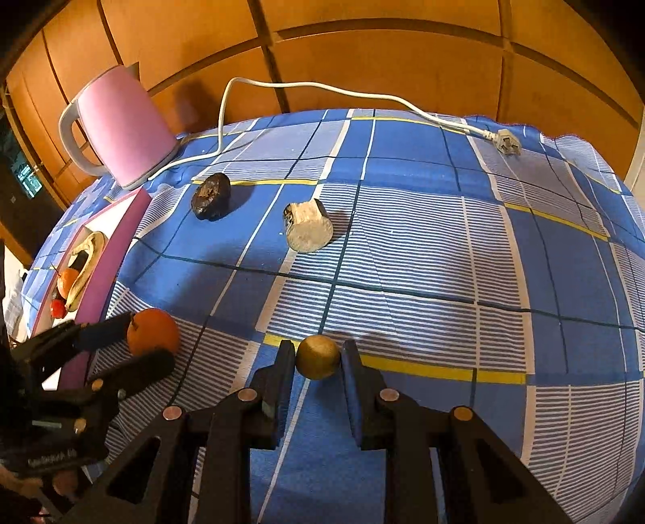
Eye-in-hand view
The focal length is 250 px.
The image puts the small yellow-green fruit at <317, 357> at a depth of 0.111 m.
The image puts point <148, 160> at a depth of 0.315 m.
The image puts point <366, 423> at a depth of 0.068 m.
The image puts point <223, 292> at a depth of 0.169 m.
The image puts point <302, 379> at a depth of 0.125 m.
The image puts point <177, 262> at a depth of 0.195 m.
